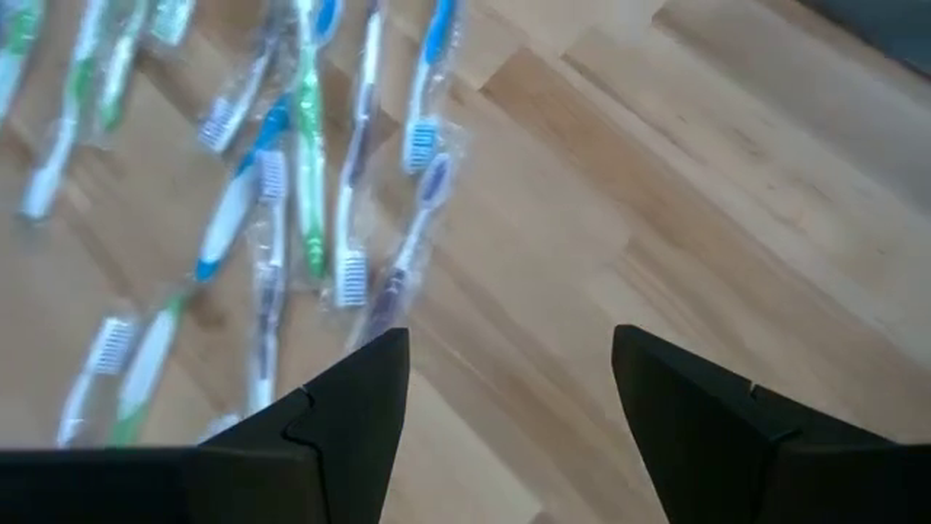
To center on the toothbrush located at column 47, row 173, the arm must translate left.
